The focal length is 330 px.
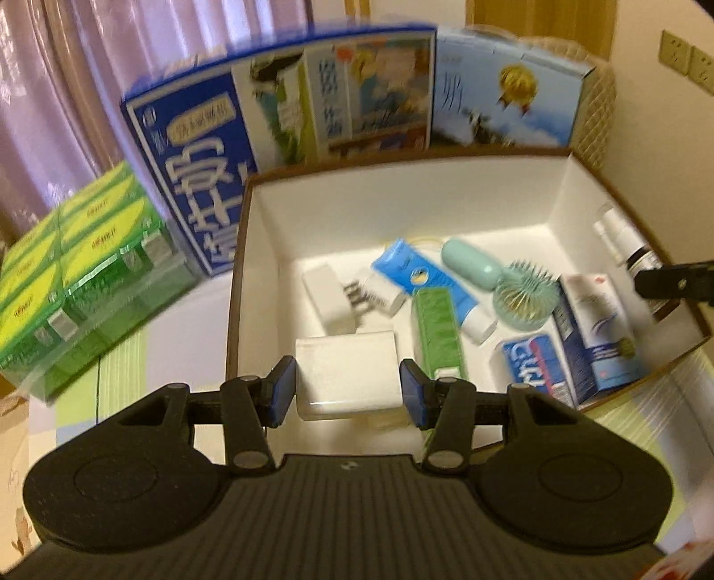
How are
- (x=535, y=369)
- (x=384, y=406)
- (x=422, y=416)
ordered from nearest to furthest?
(x=422, y=416) < (x=384, y=406) < (x=535, y=369)

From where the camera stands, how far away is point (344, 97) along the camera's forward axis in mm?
262

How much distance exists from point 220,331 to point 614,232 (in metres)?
0.353

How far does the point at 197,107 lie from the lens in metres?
0.218

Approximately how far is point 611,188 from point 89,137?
137.2 cm

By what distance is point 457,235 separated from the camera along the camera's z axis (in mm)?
365

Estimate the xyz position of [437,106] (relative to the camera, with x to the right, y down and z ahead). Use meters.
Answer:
(0.116, -0.233, 0.384)

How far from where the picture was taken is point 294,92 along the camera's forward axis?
0.241 meters

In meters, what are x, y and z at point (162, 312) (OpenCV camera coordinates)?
(-0.210, 0.033, 0.333)

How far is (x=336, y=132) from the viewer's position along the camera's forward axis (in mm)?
287

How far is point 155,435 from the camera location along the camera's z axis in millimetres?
61

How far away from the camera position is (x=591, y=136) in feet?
1.802

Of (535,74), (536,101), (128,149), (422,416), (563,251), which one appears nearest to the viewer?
(422,416)

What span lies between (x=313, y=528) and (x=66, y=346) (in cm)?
35.7

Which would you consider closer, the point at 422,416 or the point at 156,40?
the point at 422,416

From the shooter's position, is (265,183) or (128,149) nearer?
(265,183)

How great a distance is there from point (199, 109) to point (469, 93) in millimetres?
302

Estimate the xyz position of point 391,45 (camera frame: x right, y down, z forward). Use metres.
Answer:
(0.037, -0.208, 0.234)

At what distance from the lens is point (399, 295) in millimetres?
301

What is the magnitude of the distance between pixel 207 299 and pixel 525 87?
42.1 cm

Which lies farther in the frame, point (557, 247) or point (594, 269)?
point (557, 247)

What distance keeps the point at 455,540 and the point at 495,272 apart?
0.956 feet

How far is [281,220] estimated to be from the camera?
0.317 m
